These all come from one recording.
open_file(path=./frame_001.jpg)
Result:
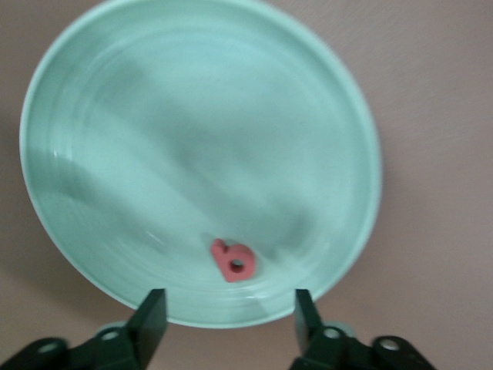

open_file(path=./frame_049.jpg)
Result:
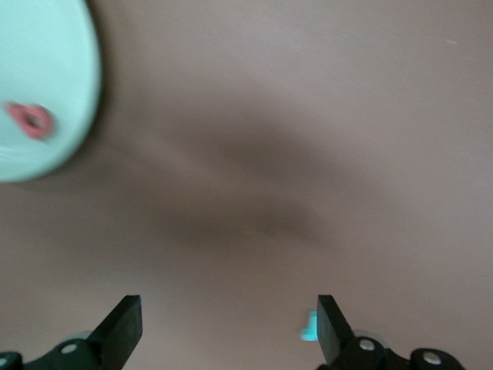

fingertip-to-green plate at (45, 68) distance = 220 mm
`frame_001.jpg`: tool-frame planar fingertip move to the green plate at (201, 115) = 17 mm left, 103 mm up
